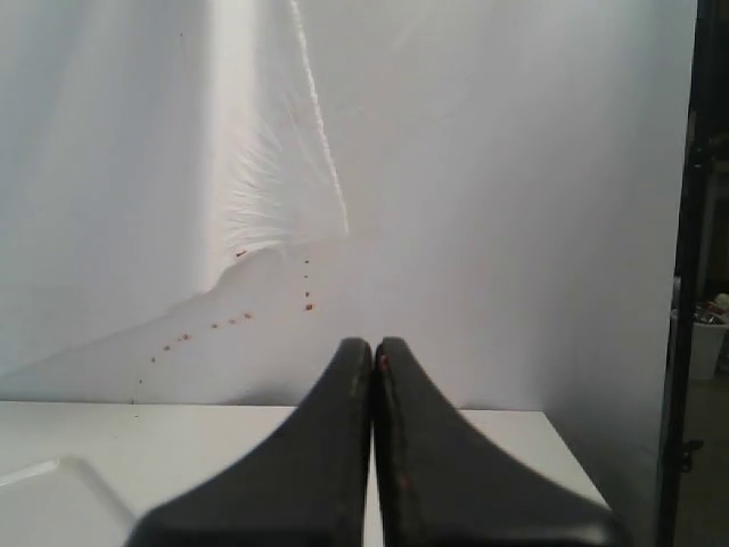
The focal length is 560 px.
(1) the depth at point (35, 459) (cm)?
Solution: 61.3 centimetres
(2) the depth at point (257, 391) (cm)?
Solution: 77.0 centimetres
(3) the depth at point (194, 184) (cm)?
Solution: 67.1 centimetres
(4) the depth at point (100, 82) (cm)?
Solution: 65.7 centimetres
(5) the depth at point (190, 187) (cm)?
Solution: 67.8 centimetres
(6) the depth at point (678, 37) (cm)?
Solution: 68.2 centimetres
